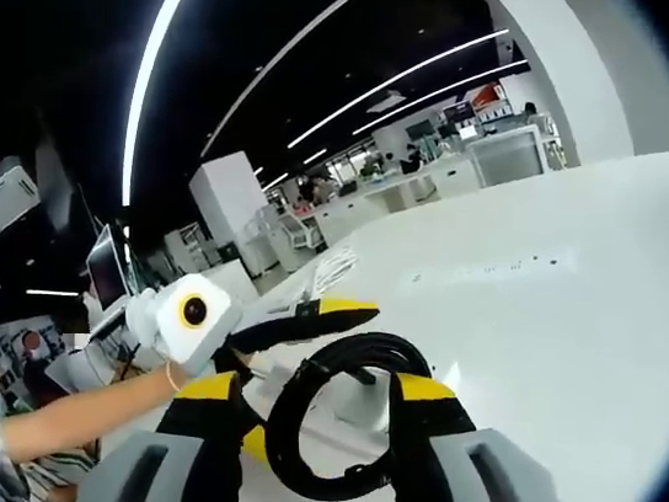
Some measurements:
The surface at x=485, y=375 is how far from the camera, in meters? roughly 0.180 m
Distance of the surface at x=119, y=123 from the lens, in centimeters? roughly 186.6 cm
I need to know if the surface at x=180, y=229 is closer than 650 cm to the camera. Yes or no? yes
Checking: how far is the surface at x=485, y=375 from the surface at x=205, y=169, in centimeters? roughly 502.8 cm
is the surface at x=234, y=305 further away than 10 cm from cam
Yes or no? yes
